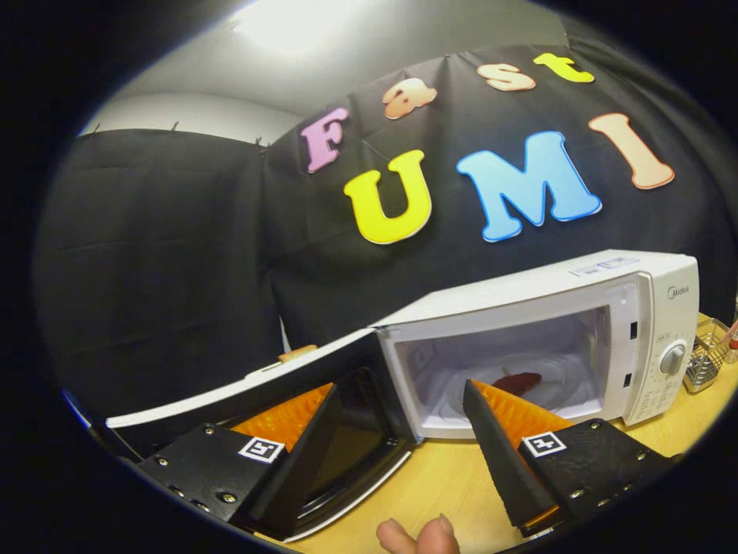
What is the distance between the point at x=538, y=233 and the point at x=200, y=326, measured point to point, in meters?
~1.094 m
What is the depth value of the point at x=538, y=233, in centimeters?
50.4 cm.
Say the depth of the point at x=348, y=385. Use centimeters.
Roughly 23.6 cm from the viewpoint.
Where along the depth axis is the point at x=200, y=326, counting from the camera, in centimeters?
Around 74.2 cm.
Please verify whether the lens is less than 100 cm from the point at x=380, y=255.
Yes.
